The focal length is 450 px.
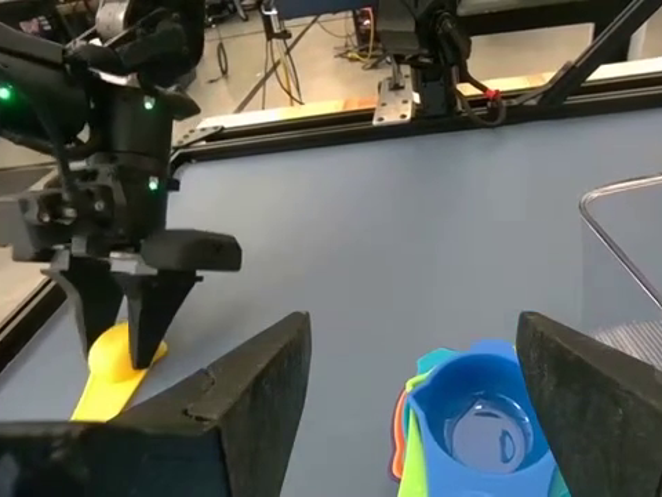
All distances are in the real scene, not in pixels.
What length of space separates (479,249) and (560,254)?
6.5 centimetres

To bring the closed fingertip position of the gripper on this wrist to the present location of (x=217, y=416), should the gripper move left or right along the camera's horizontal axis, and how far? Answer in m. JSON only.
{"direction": "left", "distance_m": 0.036}

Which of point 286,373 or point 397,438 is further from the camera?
point 397,438

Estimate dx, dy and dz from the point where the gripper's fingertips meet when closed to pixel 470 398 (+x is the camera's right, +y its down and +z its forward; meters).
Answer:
(0.047, 0.053, 0.102)

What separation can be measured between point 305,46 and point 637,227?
15.037 ft

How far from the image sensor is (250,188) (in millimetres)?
552

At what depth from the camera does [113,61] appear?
30.9 cm

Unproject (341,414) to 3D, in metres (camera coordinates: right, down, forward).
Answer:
(0.007, 0.103, 0.275)

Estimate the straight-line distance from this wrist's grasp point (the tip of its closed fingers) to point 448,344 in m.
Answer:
0.205

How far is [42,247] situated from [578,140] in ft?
1.673

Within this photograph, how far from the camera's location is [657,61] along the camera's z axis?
0.600 meters

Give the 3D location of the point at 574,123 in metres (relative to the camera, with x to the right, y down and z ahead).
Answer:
(0.291, -0.150, 0.508)

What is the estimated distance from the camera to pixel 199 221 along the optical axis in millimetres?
515

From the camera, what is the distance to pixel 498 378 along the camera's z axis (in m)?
0.202

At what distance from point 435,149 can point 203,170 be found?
0.313 meters

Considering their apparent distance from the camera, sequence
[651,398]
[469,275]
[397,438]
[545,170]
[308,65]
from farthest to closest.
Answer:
[308,65], [545,170], [469,275], [397,438], [651,398]

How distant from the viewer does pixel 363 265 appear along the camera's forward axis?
0.387m

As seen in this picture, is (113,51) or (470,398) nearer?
(470,398)

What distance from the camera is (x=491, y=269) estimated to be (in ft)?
1.137

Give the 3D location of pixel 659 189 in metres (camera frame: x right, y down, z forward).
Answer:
(0.185, -0.033, 0.233)

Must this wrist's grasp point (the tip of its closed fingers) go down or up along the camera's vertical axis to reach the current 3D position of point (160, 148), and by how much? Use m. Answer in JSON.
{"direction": "up", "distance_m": 0.093}

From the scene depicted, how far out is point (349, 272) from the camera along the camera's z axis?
1.261 feet

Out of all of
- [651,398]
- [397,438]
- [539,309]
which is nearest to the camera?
[651,398]

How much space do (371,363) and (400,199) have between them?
20.8cm

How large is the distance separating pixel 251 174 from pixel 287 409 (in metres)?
0.519

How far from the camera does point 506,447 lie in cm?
18.9

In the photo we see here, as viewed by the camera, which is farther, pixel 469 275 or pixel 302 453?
pixel 469 275
